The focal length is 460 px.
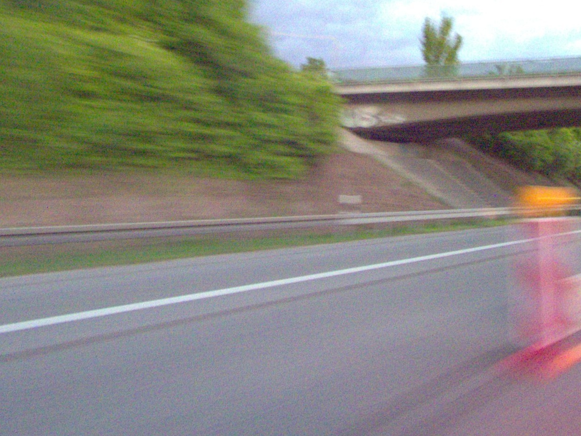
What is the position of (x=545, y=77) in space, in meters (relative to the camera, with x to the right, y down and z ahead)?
(13.71, -7.24, 24.34)

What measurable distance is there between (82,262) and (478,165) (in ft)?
110

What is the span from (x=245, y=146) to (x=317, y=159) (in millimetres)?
4093

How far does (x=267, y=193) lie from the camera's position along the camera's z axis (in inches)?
712

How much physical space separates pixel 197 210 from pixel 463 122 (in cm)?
2563

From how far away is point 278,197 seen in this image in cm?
1821

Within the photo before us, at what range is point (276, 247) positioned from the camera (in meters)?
11.9

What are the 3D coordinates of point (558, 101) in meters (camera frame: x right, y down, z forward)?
(15.37, -6.42, 26.08)

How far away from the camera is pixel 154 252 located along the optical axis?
10.4 metres

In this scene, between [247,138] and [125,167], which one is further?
[247,138]

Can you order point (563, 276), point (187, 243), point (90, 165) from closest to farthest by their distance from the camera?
point (563, 276) → point (187, 243) → point (90, 165)

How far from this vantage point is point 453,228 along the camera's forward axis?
17604 mm

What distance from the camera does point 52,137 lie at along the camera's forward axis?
1242cm

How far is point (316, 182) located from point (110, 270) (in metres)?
13.4

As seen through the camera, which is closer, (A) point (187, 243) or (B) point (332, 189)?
(A) point (187, 243)

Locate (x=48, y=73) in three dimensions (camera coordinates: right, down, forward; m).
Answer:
(-6.62, -3.81, 12.54)

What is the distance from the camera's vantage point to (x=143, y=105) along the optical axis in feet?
47.6

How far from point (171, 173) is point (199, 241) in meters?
3.85

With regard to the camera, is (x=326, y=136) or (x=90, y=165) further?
(x=326, y=136)

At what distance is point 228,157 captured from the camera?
59.8ft

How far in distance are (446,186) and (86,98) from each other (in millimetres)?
21042

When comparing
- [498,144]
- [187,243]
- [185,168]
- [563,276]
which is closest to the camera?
[563,276]

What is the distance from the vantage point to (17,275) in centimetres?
795
